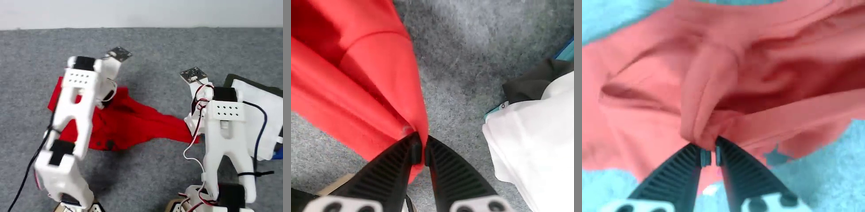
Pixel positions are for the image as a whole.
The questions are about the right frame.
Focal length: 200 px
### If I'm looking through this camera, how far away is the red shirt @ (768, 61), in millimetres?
160 mm

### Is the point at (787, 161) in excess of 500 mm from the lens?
no

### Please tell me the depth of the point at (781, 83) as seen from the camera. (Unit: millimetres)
165 mm

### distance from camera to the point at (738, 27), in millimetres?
152 mm

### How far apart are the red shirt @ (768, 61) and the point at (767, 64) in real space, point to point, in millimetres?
2 mm

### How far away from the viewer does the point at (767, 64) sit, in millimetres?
161 mm

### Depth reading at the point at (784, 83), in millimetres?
166 mm

